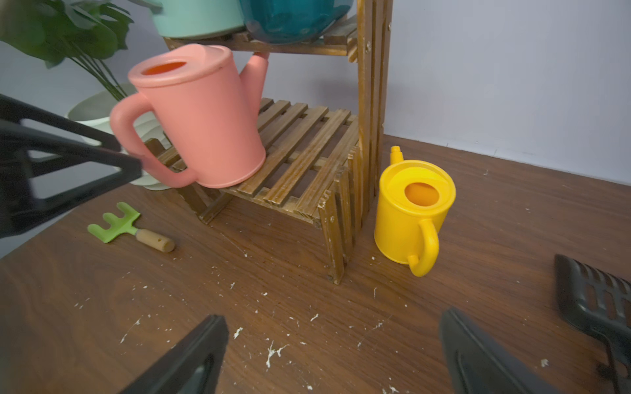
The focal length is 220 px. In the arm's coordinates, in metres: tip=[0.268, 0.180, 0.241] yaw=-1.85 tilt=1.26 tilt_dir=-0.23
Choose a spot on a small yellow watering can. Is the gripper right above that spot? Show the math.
Small yellow watering can: pixel (417, 187)
Spot straight below the gripper: below the image
Gap right in the image ≈ 0.104 m
Gap up in the image ≈ 0.186 m
Image right, in the arm's axes = (cos(yaw), sin(yaw)) = (cos(-1.85), sin(-1.85)) = (-0.276, -0.961)
Image up, in the arm's axes = (-sin(yaw), cos(yaw)) = (0.961, -0.276)
Move = gap right * image right + gap up * image up = 0.104 * (-0.276, -0.961) + 0.186 * (0.961, -0.276) = (0.150, -0.151) m
New position = tip + move = (0.268, 0.180) + (0.150, -0.151) = (0.418, 0.029) m
Distance to move = sqrt(0.150^2 + (-0.151)^2) = 0.213 m
Lined up (within 0.02 m)? 0.213 >= 0.02, so no
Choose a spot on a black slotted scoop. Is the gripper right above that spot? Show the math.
Black slotted scoop: pixel (586, 300)
Spot straight below the gripper: below the image
Gap right in the image ≈ 0.273 m
Gap up in the image ≈ 0.073 m
Image right, in the arm's axes = (cos(yaw), sin(yaw)) = (cos(-1.85), sin(-1.85)) = (-0.276, -0.961)
Image up, in the arm's axes = (-sin(yaw), cos(yaw)) = (0.961, -0.276)
Move = gap right * image right + gap up * image up = 0.273 * (-0.276, -0.961) + 0.073 * (0.961, -0.276) = (-0.005, -0.283) m
New position = tip + move = (0.268, 0.180) + (-0.005, -0.283) = (0.263, -0.103) m
Distance to move = sqrt((-0.005)^2 + (-0.283)^2) = 0.283 m
Lined up (within 0.02 m)? 0.283 >= 0.02, so no
